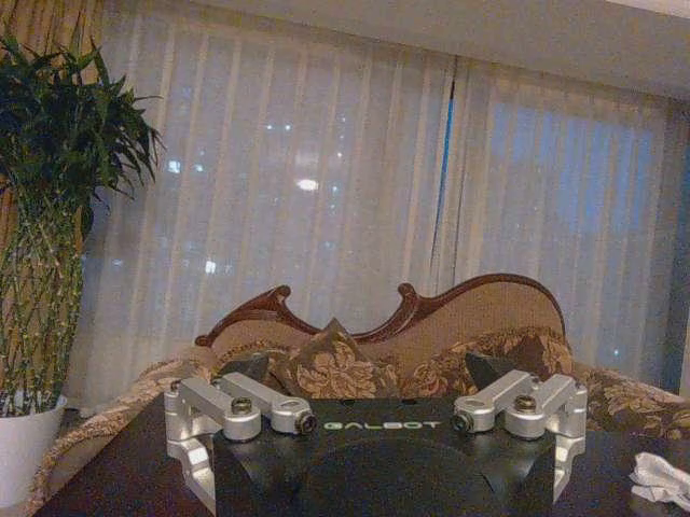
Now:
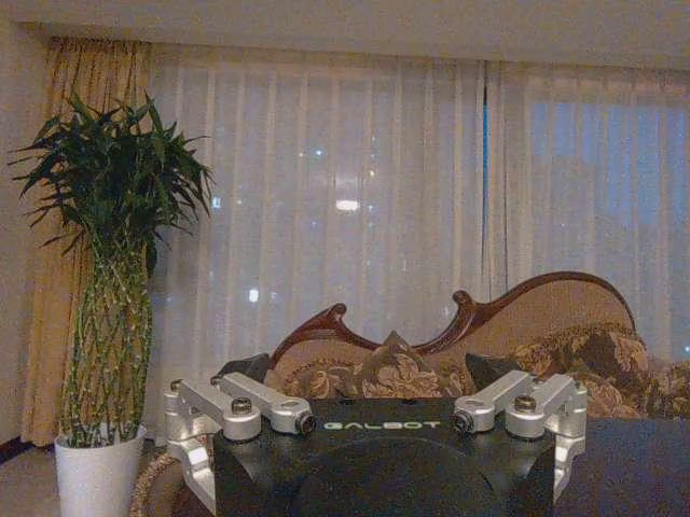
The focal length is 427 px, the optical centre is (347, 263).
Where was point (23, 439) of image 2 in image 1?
out of view
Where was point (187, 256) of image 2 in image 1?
[129, 221]
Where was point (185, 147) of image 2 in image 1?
[134, 105]
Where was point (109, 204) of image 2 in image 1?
[40, 157]
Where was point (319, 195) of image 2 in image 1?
[277, 171]
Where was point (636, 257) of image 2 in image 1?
[576, 265]
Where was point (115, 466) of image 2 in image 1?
[29, 438]
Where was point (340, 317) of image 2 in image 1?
[283, 299]
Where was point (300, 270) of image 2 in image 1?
[249, 247]
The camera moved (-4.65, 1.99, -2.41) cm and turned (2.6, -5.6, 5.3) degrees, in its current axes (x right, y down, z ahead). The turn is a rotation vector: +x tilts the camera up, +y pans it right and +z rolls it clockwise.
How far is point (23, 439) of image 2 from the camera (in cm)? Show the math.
In image 1: out of view, so can't triangulate
Depth by eye ≈ 231.6 cm
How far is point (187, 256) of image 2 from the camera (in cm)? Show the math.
In image 1: (129, 221)
Lens distortion: small
Corrected for the turn = (129, 221) rotated by (-2.6, 5.6, -5.3) degrees = (178, 259)
Shift in x = 178 − 187 = -9 px, too small to triangulate
Depth by eye ≈ 252.4 cm
